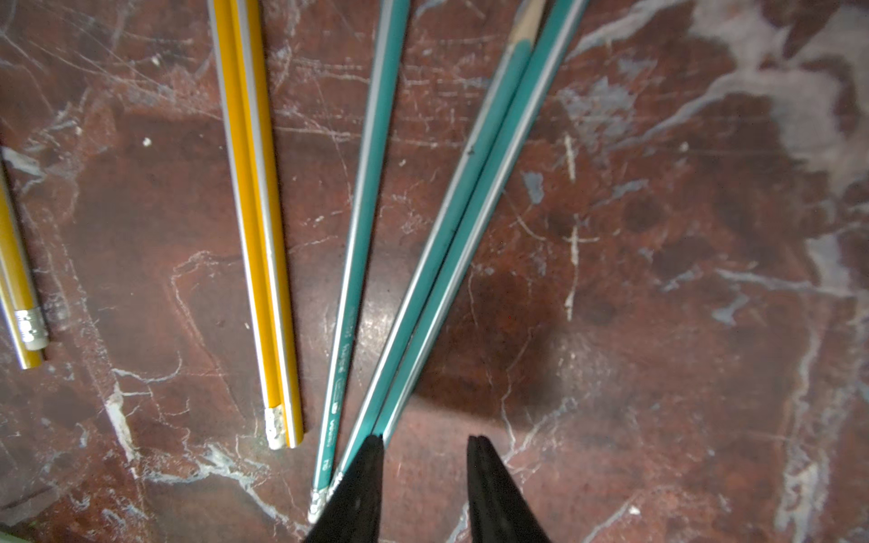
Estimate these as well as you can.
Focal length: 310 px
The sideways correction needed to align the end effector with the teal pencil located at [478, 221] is 1.5 cm right.
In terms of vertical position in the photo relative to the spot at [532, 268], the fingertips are further down.
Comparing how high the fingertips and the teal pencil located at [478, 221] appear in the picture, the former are lower.
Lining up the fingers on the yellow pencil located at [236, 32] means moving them 5.6 cm left and 10.7 cm up.
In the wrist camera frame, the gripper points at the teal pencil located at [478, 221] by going up.
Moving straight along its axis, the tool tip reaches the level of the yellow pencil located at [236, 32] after 4.7 cm.
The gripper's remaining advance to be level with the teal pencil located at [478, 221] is 2.5 cm.
